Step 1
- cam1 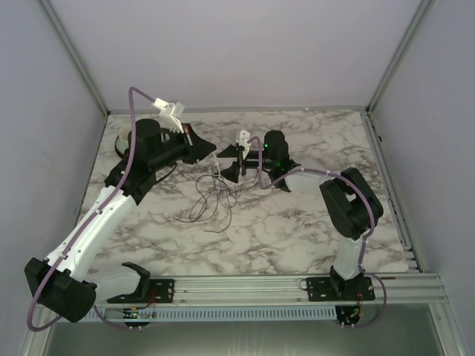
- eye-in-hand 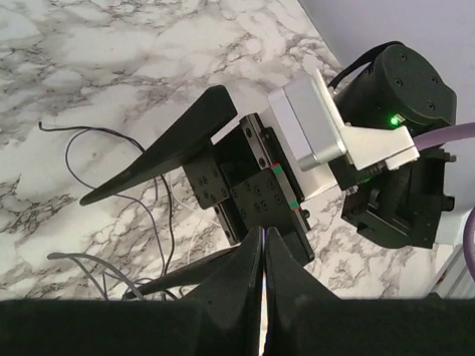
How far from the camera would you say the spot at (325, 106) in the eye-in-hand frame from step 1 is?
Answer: 18.0 cm
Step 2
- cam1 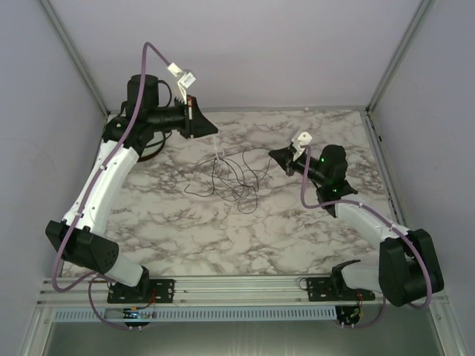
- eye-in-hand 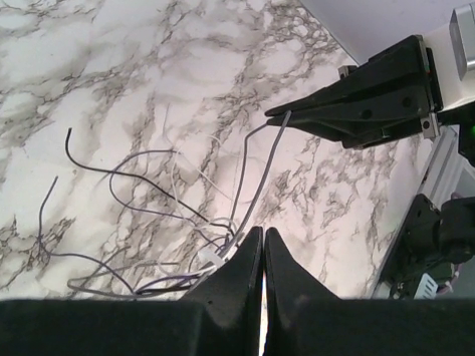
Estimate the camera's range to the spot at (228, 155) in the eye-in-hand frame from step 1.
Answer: 26.9 cm
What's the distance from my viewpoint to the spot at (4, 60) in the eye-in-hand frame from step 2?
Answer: 48.2 cm
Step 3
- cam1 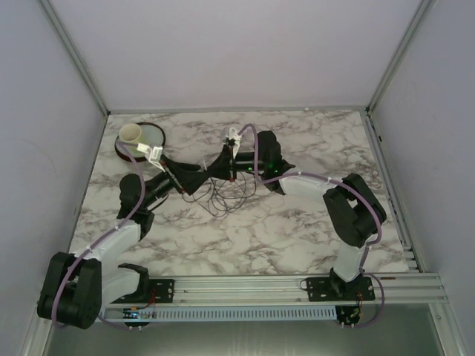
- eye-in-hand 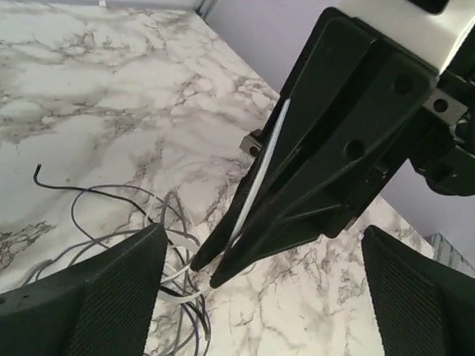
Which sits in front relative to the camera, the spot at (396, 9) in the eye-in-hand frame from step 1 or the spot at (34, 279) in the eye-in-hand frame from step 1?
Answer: the spot at (34, 279) in the eye-in-hand frame from step 1
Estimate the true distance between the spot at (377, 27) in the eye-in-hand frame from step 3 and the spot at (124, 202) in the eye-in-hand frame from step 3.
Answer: 32.3 cm
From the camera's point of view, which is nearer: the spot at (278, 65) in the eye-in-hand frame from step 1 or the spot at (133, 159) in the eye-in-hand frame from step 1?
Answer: the spot at (133, 159) in the eye-in-hand frame from step 1
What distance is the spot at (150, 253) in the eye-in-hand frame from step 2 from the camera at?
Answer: 48.0 cm
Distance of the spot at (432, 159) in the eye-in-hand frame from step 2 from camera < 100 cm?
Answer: yes
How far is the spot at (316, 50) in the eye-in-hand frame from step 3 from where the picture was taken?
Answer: 17.0 cm
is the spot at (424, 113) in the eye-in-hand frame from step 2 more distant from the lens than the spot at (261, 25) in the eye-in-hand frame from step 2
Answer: no
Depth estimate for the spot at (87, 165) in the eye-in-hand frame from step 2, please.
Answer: 48.3 cm
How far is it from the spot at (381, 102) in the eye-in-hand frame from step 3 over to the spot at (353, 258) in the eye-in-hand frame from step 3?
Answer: 46.1 cm
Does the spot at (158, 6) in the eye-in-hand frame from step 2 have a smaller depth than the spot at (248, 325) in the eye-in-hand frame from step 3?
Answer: no
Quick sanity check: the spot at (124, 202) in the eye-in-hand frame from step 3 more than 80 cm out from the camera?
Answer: no
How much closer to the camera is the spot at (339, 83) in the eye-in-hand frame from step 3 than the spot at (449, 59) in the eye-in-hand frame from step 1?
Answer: 52.4 cm
